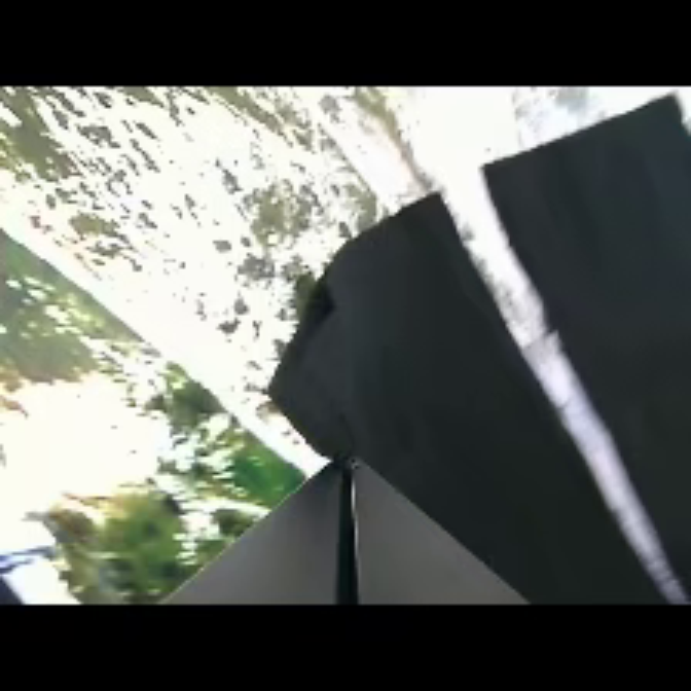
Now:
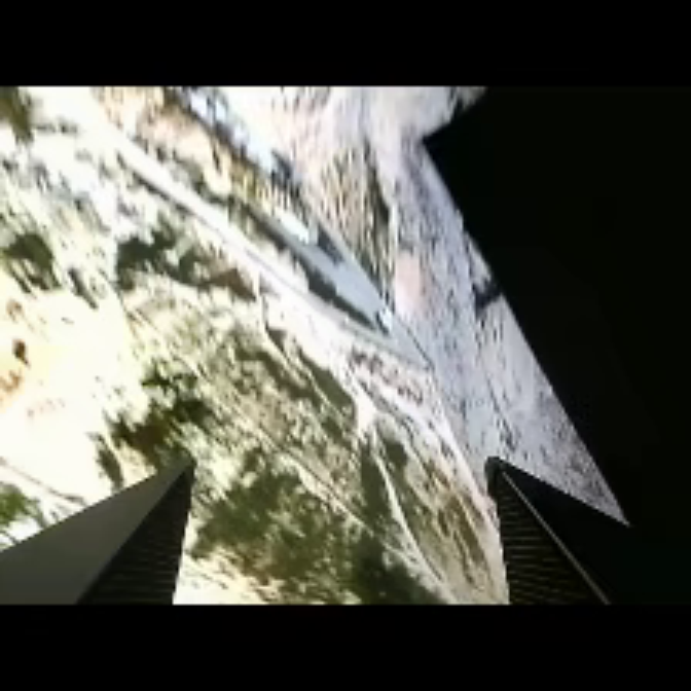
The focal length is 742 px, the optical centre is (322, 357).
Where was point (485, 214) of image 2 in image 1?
[558, 297]
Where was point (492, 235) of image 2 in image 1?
[563, 316]
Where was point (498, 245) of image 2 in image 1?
[568, 325]
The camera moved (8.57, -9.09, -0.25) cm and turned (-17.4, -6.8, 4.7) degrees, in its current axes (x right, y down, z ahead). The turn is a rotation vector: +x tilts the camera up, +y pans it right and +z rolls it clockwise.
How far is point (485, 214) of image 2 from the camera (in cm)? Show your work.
Match in image 1: (558, 297)
Lens distortion: small
With the camera's turn undone = (558, 297) rotated by (17.4, 6.8, -4.7) degrees = (667, 21)
Parallax in y = 21 - 214 = -193 px
Pixels from centre = 21 - 357 = -336 px
Depth = (focal length × move down - pixels from centre × move ahead) / parallax = (742 × (-9.09) - (-336) × (-0.25)) / (-193) = (-6744.78 - 84) / (-193) = -6828.78 / (-193) = 35.4 cm
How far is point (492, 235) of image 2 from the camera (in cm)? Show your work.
Match in image 1: (563, 316)
Lens distortion: small
With the camera's turn undone = (563, 316) rotated by (17.4, 6.8, -4.7) degrees = (673, 44)
Parallax in y = 44 - 235 = -191 px
Pixels from centre = 44 - 357 = -313 px
Depth = (focal length × move down - pixels from centre × move ahead) / parallax = (742 × (-9.09) - (-313) × (-0.25)) / (-191) = (-6744.78 - 78.25) / (-191) = -6823.03 / (-191) = 35.7 cm
